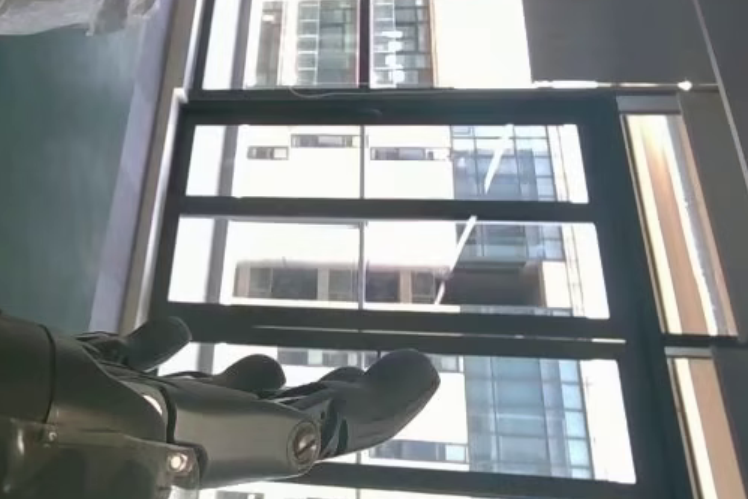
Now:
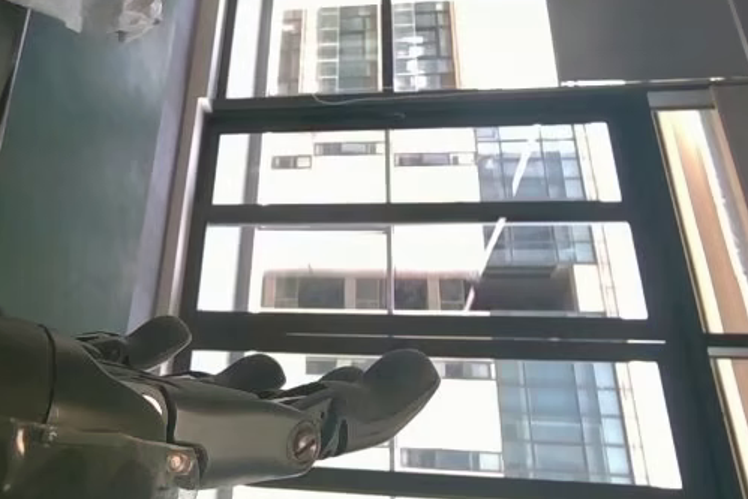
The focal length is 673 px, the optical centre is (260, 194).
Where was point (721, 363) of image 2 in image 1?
[678, 362]
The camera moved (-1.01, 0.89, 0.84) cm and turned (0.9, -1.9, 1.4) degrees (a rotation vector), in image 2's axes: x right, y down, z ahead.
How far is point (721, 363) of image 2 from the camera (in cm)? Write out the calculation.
Same point in image 1: (678, 362)
Lens distortion: small
Without the rotation = (678, 362) rotated by (-0.9, 1.9, -1.4) degrees = (716, 366)
Shift in x = 716 - 721 = -5 px, too small to triangulate
Estimated depth ≈ 162.9 cm
